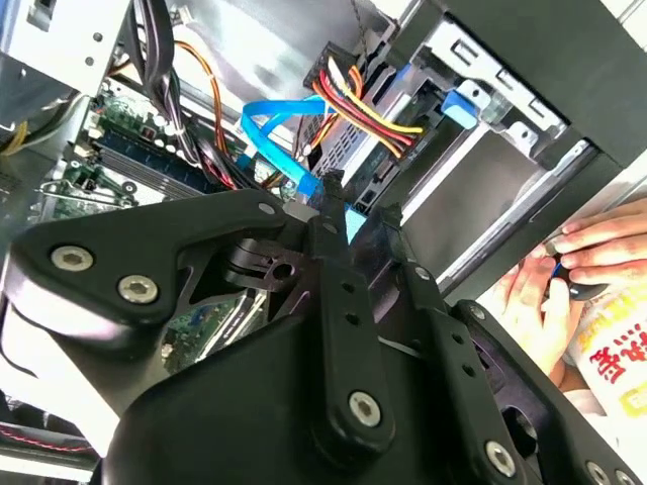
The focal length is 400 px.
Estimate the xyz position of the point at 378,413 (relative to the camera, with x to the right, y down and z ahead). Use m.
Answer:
(0.009, 0.028, 0.064)

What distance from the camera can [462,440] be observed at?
2.63 inches

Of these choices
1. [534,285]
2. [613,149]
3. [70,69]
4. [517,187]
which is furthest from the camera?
[534,285]

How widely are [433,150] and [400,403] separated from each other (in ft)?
0.491

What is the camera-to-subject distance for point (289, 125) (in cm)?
33.3

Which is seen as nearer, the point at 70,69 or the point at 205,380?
the point at 205,380

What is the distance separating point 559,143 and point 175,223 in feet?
0.588

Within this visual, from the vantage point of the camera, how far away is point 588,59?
0.161 m

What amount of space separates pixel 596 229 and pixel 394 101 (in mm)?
322

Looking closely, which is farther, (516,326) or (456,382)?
(516,326)

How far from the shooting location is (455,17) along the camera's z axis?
0.148 m

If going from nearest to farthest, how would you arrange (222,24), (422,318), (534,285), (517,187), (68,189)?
(422,318)
(517,187)
(222,24)
(68,189)
(534,285)

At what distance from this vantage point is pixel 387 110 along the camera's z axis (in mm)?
196

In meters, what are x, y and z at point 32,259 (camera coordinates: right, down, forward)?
(-0.045, 0.003, 0.062)

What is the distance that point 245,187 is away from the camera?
281 mm

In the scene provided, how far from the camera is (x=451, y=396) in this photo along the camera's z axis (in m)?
0.075

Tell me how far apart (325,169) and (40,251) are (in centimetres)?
18.7

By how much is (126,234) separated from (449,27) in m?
0.140

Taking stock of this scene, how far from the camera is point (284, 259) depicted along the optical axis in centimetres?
10.9

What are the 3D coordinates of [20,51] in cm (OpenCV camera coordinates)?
(-11.2, -7.1, 14.8)

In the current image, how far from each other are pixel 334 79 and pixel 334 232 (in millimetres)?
98

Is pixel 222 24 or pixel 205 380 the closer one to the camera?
pixel 205 380

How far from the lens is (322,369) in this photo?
0.068 m
